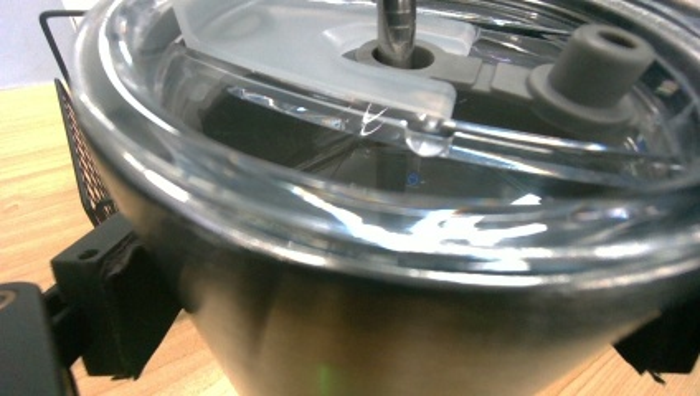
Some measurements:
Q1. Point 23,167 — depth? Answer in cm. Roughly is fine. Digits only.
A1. 30

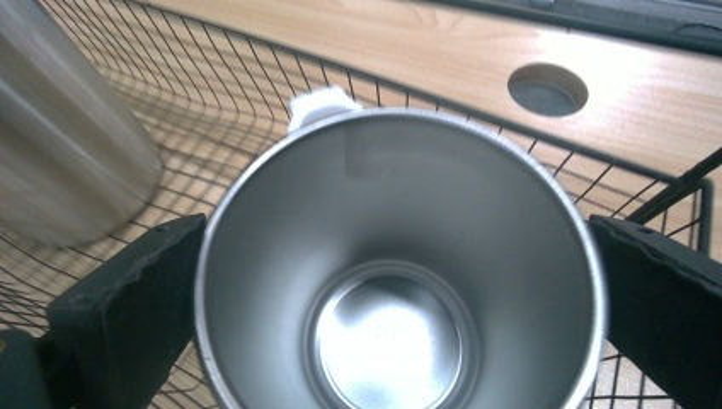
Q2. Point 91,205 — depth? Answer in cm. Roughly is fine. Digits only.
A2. 19

